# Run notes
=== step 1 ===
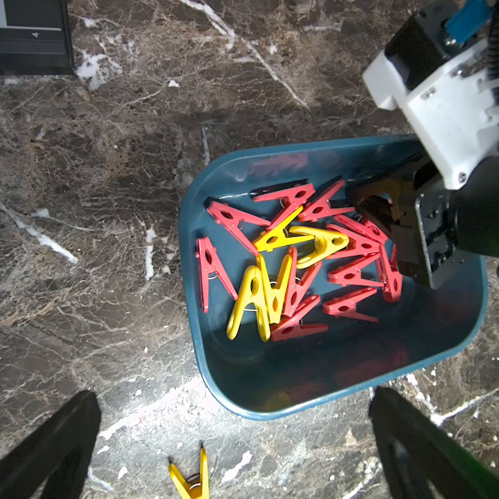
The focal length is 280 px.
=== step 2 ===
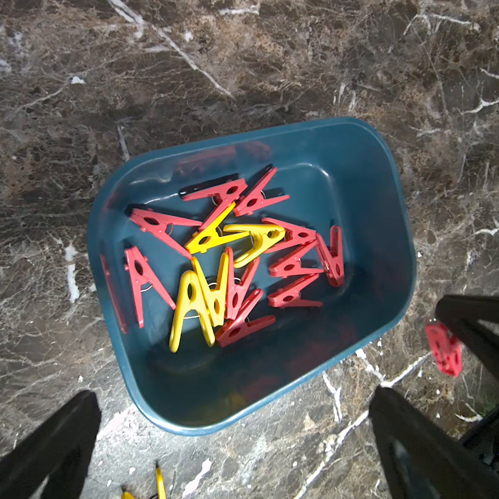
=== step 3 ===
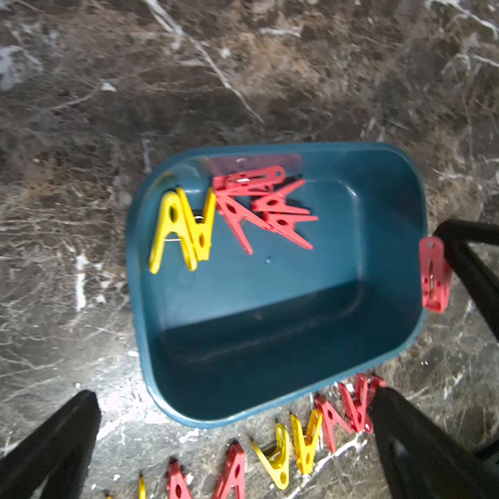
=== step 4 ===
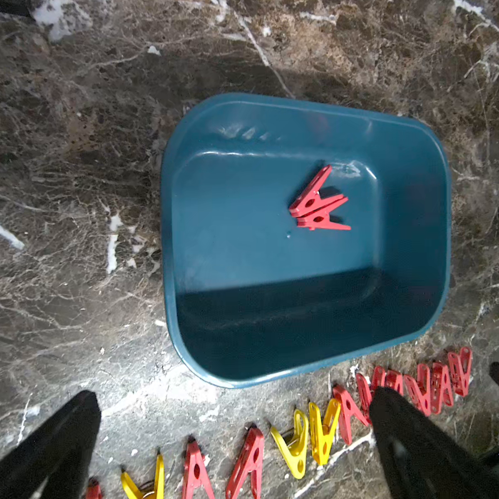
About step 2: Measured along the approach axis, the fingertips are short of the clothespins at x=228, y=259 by 142 millimetres.
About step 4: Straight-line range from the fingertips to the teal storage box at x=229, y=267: 140 millimetres.
